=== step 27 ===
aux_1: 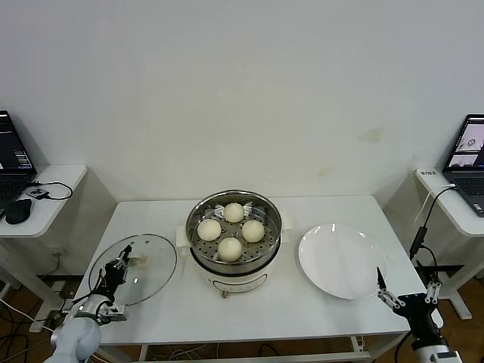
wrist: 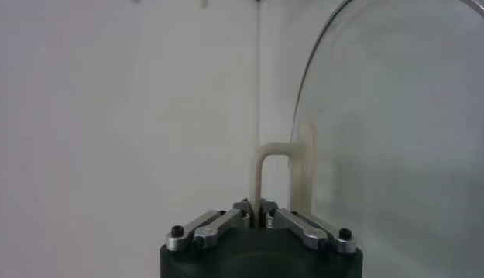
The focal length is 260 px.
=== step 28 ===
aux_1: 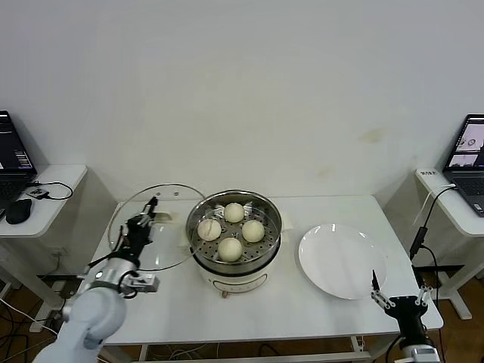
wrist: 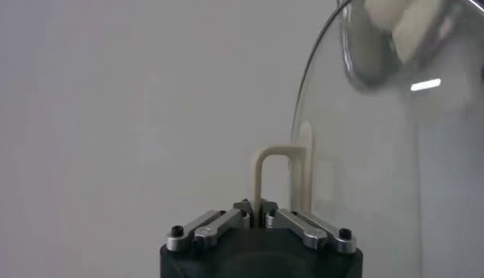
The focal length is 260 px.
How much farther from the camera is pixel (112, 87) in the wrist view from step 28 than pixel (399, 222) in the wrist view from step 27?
46.4 centimeters.
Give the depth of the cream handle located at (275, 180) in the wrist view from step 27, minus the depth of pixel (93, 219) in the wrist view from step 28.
-17.1 centimeters.
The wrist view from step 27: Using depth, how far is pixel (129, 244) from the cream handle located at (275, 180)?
33.0 centimeters.
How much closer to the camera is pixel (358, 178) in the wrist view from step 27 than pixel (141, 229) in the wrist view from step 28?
39.2 centimeters.
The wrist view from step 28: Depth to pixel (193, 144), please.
60.5 centimeters.
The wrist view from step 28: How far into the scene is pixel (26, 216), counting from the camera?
66.4 centimeters.
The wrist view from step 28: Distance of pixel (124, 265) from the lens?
61.5 centimeters.
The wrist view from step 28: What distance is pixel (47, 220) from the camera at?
65.5 centimeters.
